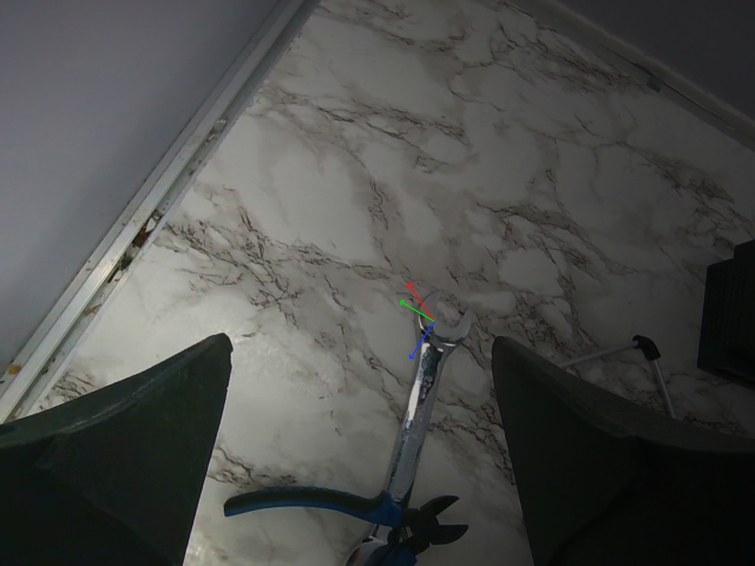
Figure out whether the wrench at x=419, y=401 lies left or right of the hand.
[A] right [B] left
[A]
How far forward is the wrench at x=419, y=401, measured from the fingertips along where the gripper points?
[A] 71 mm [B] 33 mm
[A]
